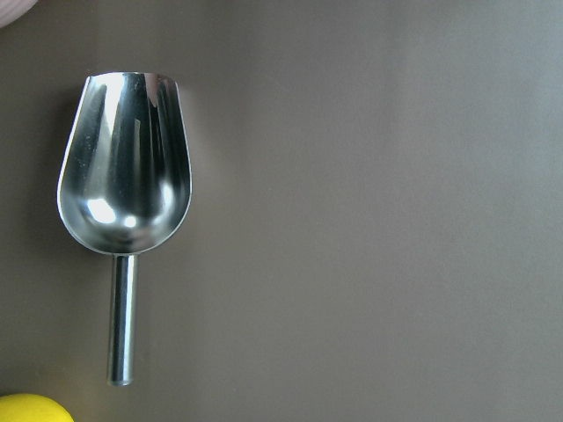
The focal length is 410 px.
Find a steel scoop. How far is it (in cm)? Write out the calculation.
Position in the image: (124, 191)
Edges: (59, 210), (168, 237)
Apparent size = sqrt((168 - 59)^2 + (237 - 210)^2) = 112 px
Physical size ≈ 8.1 cm
Distance = focal length * physical size / apparent size = 410 * 8.1 / 112 = 29.7 cm
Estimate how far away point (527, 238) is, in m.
0.37
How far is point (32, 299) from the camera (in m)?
0.34
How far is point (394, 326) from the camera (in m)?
0.37
